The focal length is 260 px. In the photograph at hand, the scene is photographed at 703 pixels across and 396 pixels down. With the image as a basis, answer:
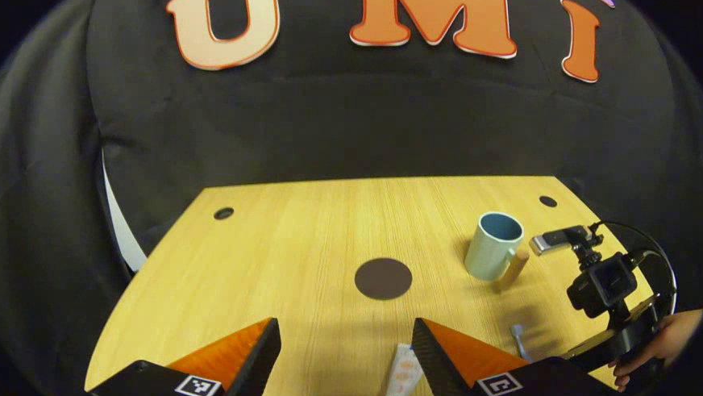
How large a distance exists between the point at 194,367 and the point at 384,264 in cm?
33.8

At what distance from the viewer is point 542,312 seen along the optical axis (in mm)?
261

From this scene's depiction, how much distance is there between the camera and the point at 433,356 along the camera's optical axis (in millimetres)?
97

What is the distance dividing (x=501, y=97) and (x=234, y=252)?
66.0cm

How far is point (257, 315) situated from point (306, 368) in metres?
0.112

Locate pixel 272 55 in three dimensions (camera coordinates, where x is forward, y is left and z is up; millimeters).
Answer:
(429, 156, 329)

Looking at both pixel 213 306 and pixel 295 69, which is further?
pixel 295 69

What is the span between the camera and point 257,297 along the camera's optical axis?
0.335 metres

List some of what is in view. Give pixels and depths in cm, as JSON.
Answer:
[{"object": "toothpaste", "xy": [396, 392], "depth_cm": 19.3}]

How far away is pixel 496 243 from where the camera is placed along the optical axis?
0.978 feet

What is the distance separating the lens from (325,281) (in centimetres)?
36.2

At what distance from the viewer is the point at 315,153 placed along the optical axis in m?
0.581

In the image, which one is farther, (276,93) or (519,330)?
(276,93)

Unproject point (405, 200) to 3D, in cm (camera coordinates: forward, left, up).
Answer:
(53.7, -11.3, -0.5)

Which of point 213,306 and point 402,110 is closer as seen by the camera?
point 213,306

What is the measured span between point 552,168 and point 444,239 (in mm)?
480

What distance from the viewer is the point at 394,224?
47.0 centimetres

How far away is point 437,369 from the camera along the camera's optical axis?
88 millimetres
